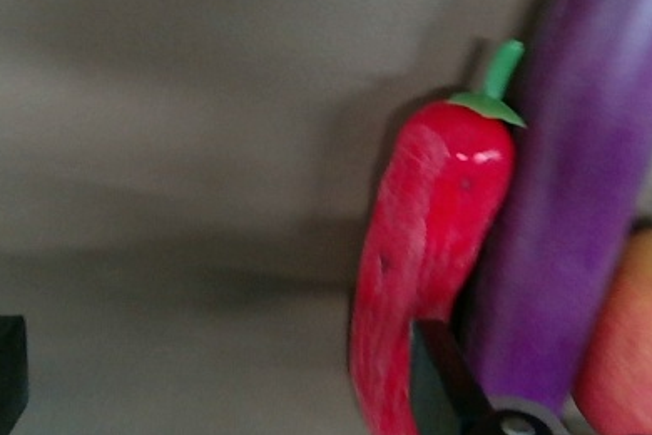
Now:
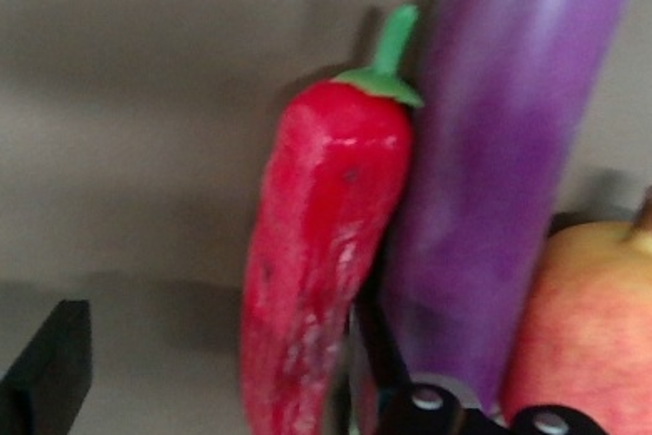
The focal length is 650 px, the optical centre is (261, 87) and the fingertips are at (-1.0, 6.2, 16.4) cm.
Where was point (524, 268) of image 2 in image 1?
[614, 265]
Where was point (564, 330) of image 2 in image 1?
[641, 328]
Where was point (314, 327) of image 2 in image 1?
[427, 310]
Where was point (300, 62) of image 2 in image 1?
[413, 84]
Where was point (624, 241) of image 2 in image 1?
out of view
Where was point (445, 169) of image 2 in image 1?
[543, 178]
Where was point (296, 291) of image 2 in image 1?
[415, 281]
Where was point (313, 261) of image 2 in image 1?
[430, 256]
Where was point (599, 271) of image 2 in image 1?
out of view
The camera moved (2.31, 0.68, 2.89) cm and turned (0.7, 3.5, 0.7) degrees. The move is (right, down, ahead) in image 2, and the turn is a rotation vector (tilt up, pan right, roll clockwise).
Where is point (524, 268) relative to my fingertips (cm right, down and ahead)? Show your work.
In image 1: (614, 265)
Lens distortion: small
Corrected for the turn = (614, 265) rotated by (-0.7, -3.5, -0.7) degrees = (567, 264)
Shift in x = 567 - 524 = 43 px
Pixels from centre = 567 - 261 = 306 px
Depth = (focal length * move right - pixels from centre * move ahead) / shift = (650 * 2.31 - 306 * 2.89) / 43 = (1501.5 - 884.34) / 43 = 617.16 / 43 = 14.4 cm
Right of the camera = (x - centre x) * depth / focal length = (524 - 261) * 14.4 / 650 = 5.8 cm
Down from the camera = (y - centre y) * depth / focal length = (268 - 87) * 14.4 / 650 = 4.0 cm
From the fingertips = (right, down, depth) - fingertips = (5.8, 4.0, 14.4) - (-1.0, 6.2, 16.4) = (6.8, -2.2, -2.0) cm
Between the fingers? no
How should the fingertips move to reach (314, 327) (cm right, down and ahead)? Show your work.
In image 1: (427, 310)
Lens distortion: small
Corrected for the turn = (427, 310) rotated by (-0.7, -3.5, -0.7) degrees = (389, 314)
Shift in x = 389 - 314 = 75 px
Pixels from centre = 389 - 261 = 128 px
Depth = (focal length * move right - pixels from centre * move ahead) / shift = (650 * 2.31 - 128 * 2.89) / 75 = (1501.5 - 369.92) / 75 = 1131.58 / 75 = 15.1 cm
Right of the camera = (x - centre x) * depth / focal length = (314 - 261) * 15.1 / 650 = 1.2 cm
Down from the camera = (y - centre y) * depth / focal length = (327 - 87) * 15.1 / 650 = 5.6 cm
From the fingertips = (right, down, depth) - fingertips = (1.2, 5.6, 15.1) - (-1.0, 6.2, 16.4) = (2.2, -0.6, -1.3) cm
Between the fingers? maybe
